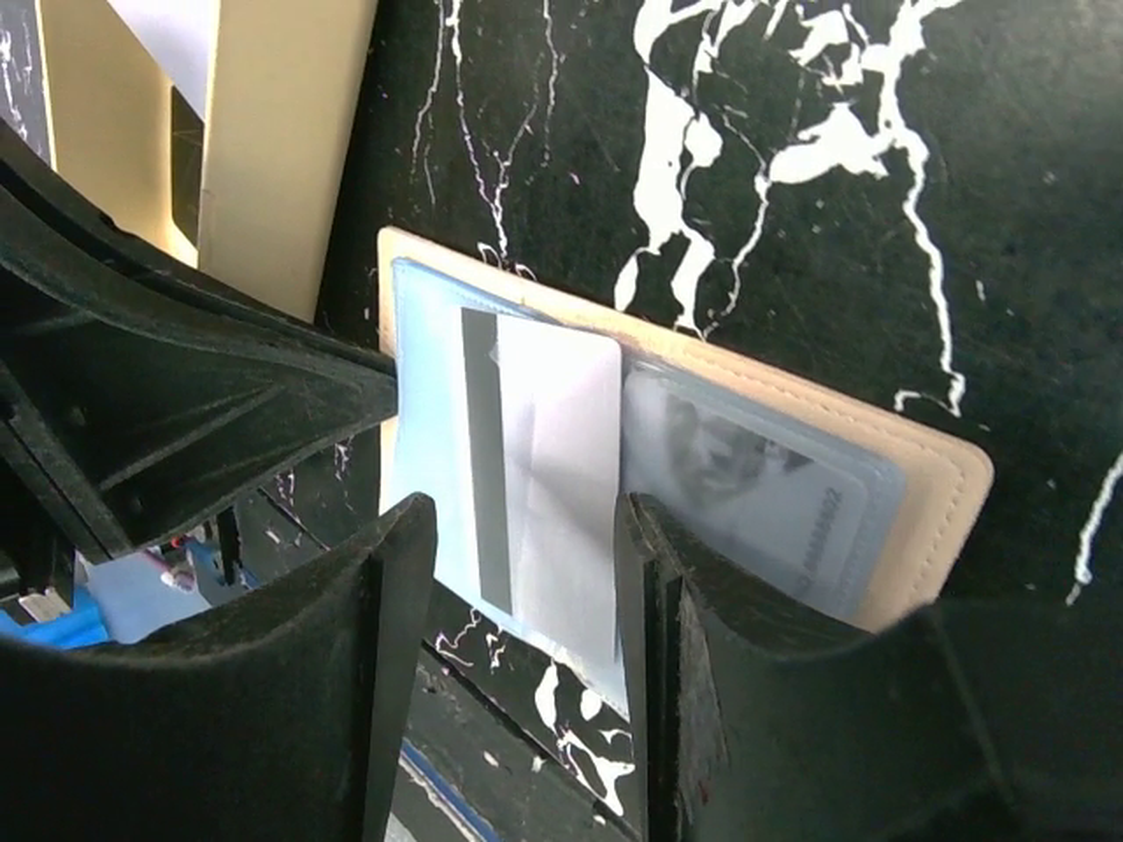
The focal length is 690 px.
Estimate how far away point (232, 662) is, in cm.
5.5
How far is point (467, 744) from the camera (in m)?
0.26
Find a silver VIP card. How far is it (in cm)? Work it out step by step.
Location: (781, 495)
Edge pixels: (623, 435), (881, 546)
Apparent span = sqrt((881 - 623)^2 + (546 - 435)^2) = 281 px
Real span: about 5.5 cm
Distance from the camera = focal length * real span / apparent span = 690 * 5.5 / 281 = 13.5 cm
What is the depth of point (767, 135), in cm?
11.7
